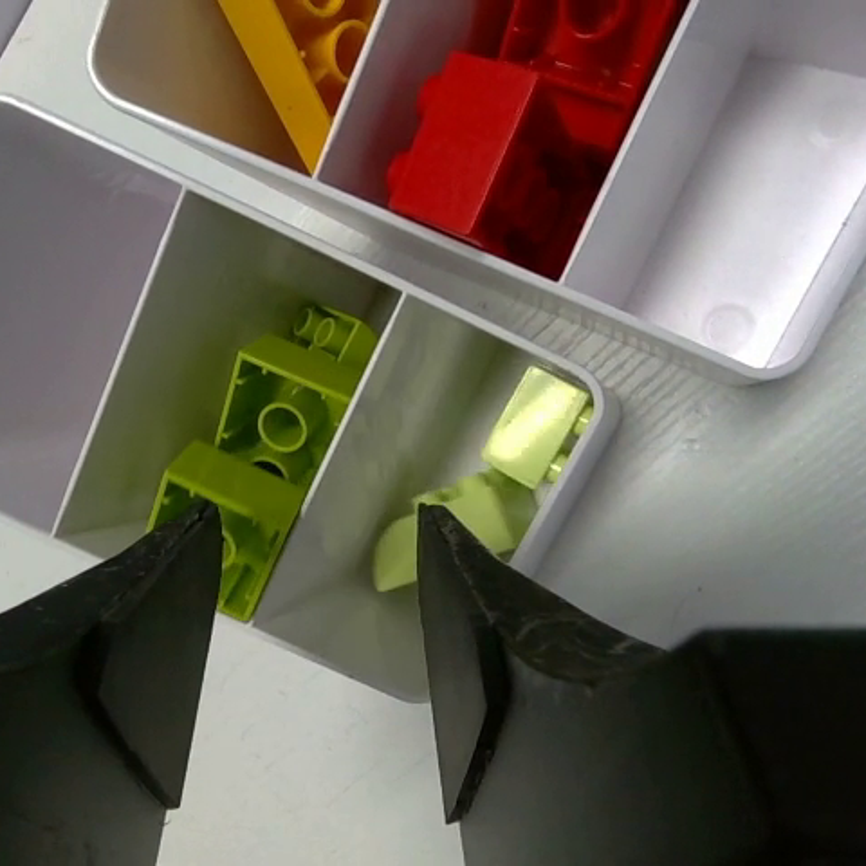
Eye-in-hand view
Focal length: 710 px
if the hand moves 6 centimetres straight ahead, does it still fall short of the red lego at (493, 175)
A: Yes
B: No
B
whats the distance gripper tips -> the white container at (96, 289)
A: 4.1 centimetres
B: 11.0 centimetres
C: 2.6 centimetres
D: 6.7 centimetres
B
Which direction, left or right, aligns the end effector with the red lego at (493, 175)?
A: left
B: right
B
